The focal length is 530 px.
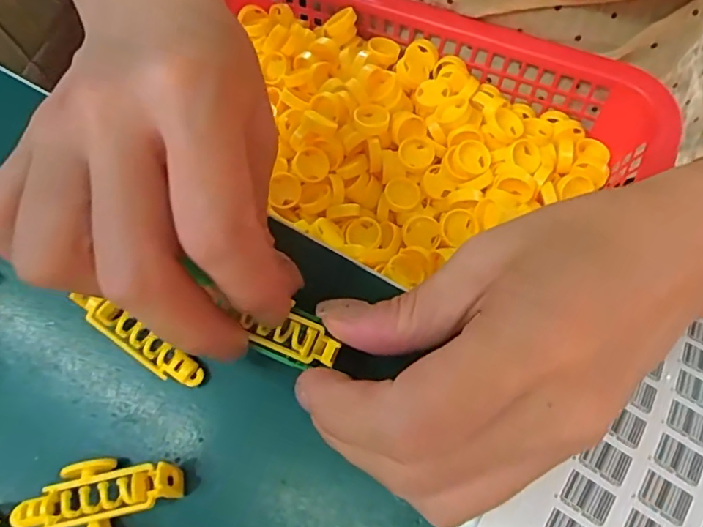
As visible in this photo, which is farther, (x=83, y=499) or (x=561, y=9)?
(x=561, y=9)

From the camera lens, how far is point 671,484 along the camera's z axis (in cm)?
16.5

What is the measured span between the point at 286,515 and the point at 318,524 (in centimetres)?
1.0

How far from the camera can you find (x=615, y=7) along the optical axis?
270mm

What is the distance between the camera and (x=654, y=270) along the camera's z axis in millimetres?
141

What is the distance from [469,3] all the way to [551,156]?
0.095m

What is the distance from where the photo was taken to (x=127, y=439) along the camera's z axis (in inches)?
7.07

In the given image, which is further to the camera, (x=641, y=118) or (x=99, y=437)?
(x=641, y=118)

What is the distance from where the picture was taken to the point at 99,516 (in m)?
0.165

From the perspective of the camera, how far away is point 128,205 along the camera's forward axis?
0.132 meters

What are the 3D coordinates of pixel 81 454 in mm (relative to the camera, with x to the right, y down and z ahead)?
(-87, 62, 178)

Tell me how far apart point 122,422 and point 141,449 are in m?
0.011

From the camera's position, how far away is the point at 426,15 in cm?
29.6

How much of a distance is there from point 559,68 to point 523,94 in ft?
0.080

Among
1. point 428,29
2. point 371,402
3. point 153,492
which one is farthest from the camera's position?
point 428,29

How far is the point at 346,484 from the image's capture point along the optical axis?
0.175m

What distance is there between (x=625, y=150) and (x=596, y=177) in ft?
0.067

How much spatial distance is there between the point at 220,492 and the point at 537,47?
263 mm

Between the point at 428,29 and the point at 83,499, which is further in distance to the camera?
the point at 428,29

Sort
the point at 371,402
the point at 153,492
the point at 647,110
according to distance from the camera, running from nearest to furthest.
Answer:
the point at 371,402, the point at 153,492, the point at 647,110

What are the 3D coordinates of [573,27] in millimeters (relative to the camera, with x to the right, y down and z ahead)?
(118, -126, 273)

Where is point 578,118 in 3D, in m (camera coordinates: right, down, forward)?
(0.129, -0.083, 0.293)

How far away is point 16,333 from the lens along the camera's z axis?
0.627 ft
